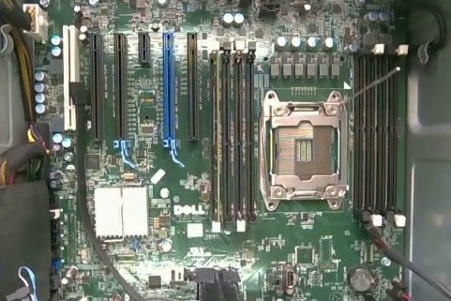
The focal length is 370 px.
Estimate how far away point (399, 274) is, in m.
0.329
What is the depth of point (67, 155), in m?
0.315
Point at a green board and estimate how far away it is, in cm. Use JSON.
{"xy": [311, 238], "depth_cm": 32.4}
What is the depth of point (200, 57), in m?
0.316
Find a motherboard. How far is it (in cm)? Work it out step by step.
Position in the image: (236, 157)
Opposite edges: (52, 139), (403, 136)
Size in pixels = sqrt((403 - 52)^2 + (139 - 136)^2) = 351 px
Real size: about 30.3 cm
Distance = focal length * real size / size in pixels = 370 * 30.3 / 351 = 31.9 cm
